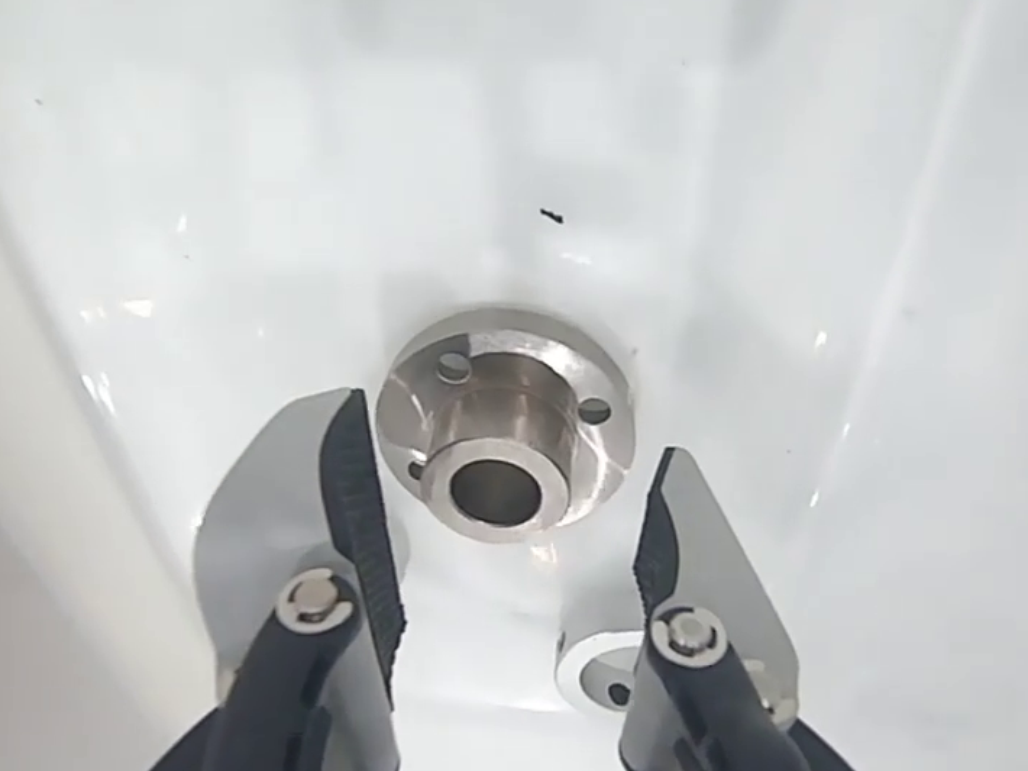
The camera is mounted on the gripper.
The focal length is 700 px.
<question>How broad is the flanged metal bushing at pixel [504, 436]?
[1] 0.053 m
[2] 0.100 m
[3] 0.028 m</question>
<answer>[1] 0.053 m</answer>
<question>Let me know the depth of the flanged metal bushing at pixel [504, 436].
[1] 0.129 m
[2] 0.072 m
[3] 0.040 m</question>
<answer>[1] 0.129 m</answer>
